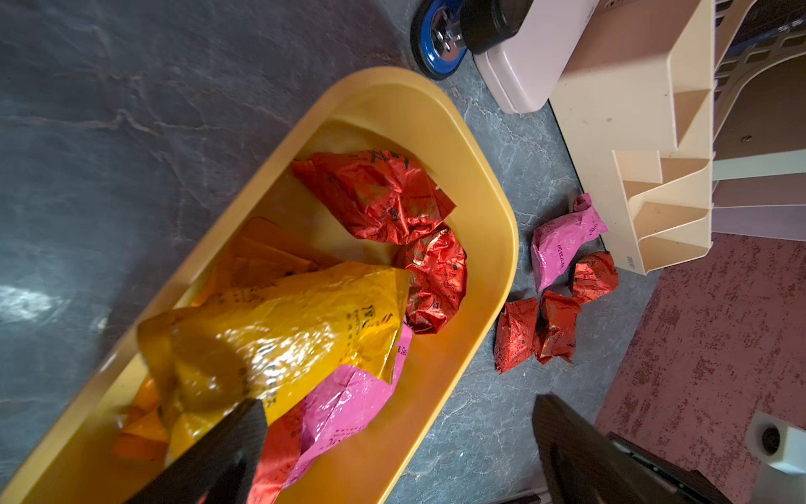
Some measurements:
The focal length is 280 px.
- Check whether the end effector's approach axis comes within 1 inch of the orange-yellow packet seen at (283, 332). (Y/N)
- N
